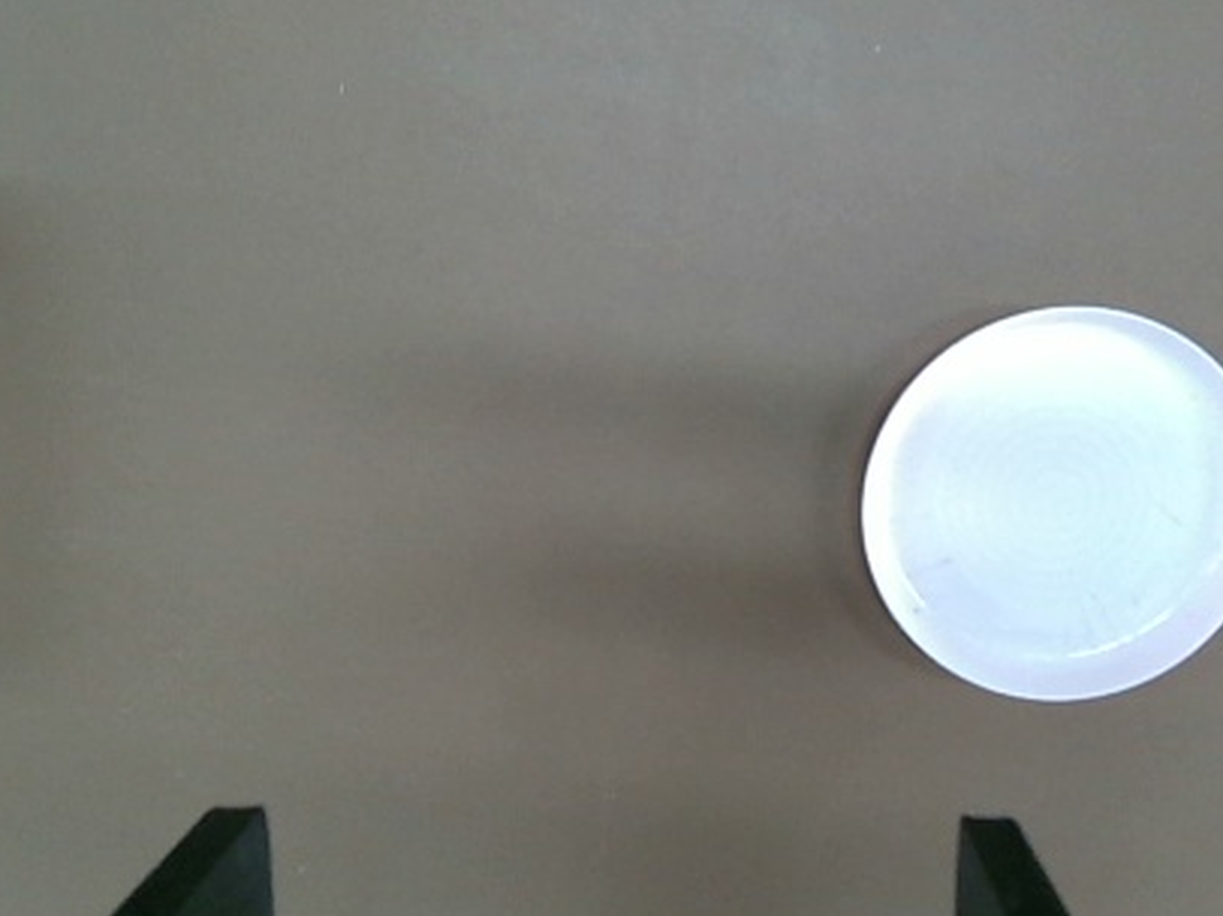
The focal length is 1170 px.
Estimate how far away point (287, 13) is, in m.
0.518
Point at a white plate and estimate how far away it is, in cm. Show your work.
Position in the image: (1067, 498)
Edge pixels: (1066, 308), (1066, 700)
Size in the image = 700 - 308 = 392 px
True size ~ 18.6 cm
Depth = focal length * true size / size in the image = 1170 * 18.6 / 392 = 55.5 cm
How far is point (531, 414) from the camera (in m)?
0.549
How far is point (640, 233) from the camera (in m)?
0.532
